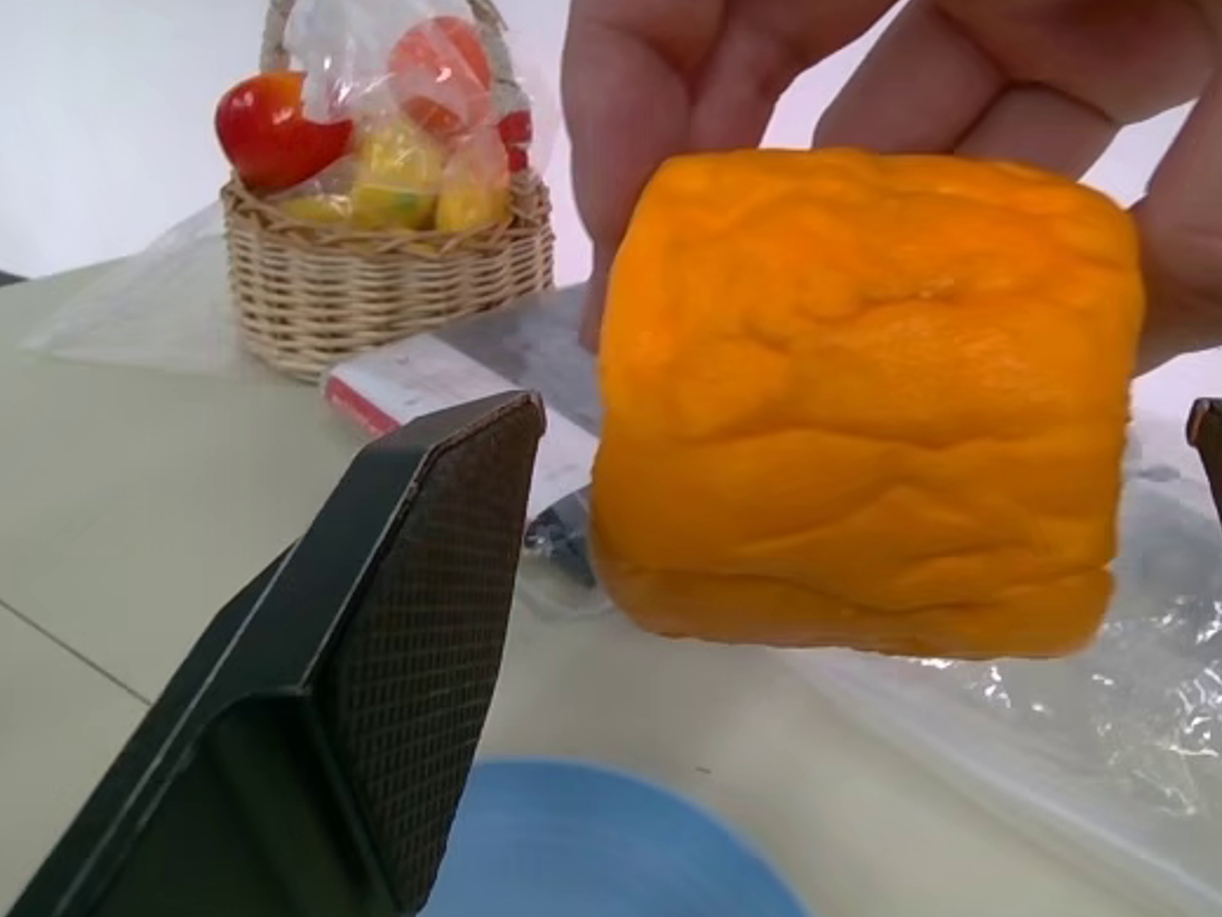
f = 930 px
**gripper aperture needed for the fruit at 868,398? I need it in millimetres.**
I'd estimate 54 millimetres.

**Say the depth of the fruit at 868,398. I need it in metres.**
The depth is 0.091 metres.

